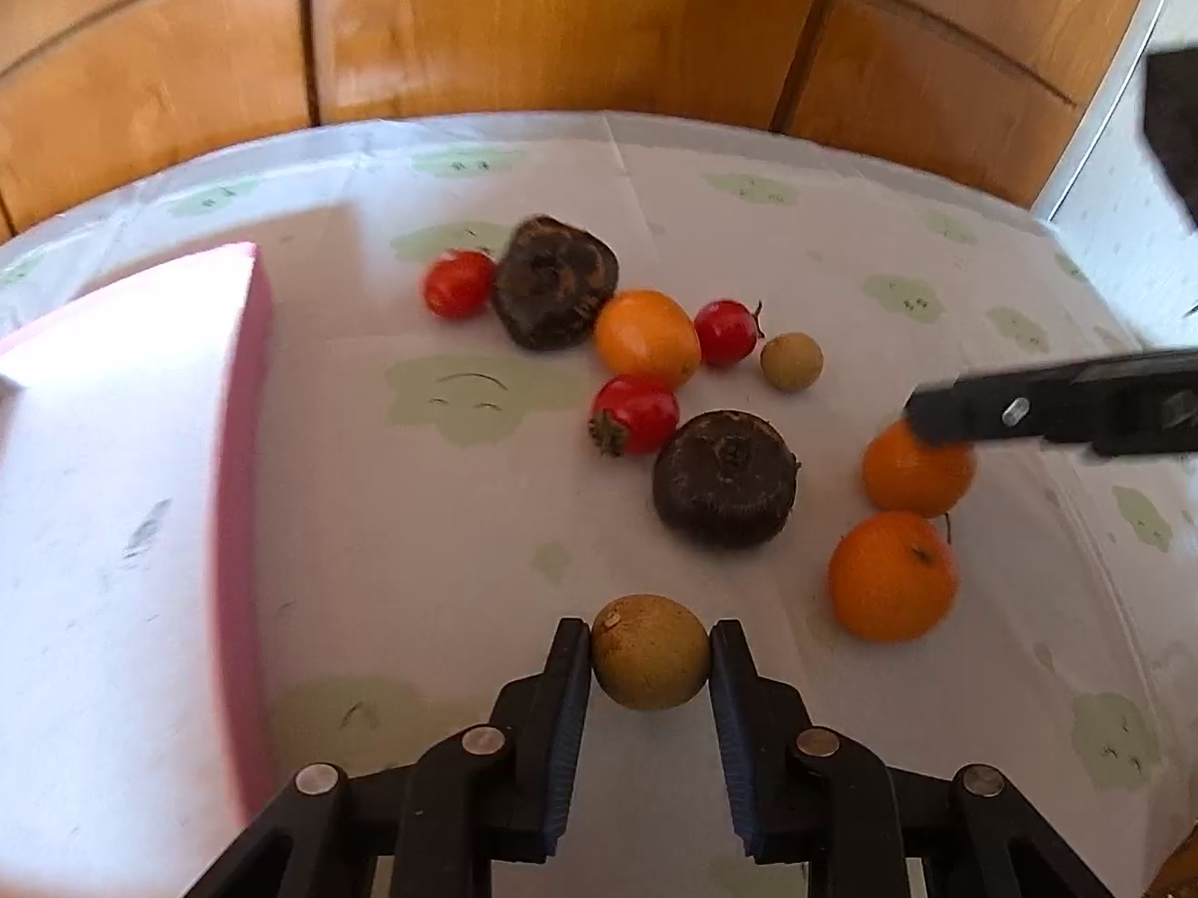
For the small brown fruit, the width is 2.3 cm.
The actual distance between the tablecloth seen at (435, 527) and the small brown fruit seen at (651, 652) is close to 8.3 cm.
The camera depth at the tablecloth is 15.3 cm.
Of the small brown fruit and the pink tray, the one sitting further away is the pink tray.
